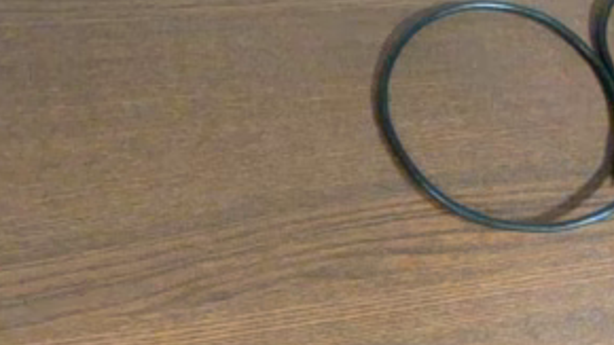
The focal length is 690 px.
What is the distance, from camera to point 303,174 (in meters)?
0.383

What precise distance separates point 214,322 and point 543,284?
0.604 feet

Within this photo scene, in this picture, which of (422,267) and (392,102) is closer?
(422,267)

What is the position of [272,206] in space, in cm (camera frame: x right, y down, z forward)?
(-1.9, 1.9, 37.2)

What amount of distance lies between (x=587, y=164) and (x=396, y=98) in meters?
0.125

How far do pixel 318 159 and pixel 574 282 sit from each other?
0.161 meters

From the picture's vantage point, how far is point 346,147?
396 mm

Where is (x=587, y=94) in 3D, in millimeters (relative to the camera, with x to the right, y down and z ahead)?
(180, -50, 447)

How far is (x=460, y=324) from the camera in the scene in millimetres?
366

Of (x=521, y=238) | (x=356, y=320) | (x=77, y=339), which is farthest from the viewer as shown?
(x=521, y=238)

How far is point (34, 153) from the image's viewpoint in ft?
1.171

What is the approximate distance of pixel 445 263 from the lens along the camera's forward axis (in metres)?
0.379

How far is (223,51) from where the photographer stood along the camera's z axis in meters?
0.405

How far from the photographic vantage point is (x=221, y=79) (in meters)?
0.397

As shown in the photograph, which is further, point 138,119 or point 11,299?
point 138,119

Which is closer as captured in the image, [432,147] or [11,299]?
[11,299]

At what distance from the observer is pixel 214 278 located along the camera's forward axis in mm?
349

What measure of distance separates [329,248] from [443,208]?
2.86 inches

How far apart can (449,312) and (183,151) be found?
0.168 meters

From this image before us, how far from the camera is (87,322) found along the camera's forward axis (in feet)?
1.076

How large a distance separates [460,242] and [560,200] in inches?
2.86

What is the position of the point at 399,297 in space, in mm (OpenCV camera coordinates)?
(49, 67, 365)

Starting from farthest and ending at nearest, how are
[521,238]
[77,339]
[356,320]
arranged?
[521,238], [356,320], [77,339]
